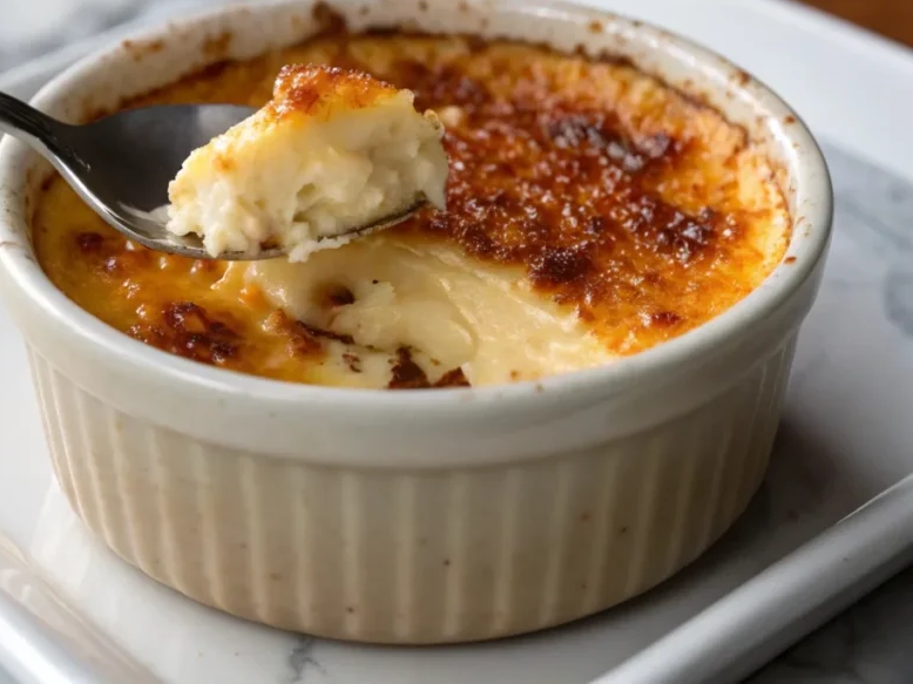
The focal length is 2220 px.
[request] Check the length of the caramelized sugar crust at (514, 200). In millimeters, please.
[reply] 96 mm
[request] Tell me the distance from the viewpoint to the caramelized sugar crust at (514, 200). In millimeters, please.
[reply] 292 mm
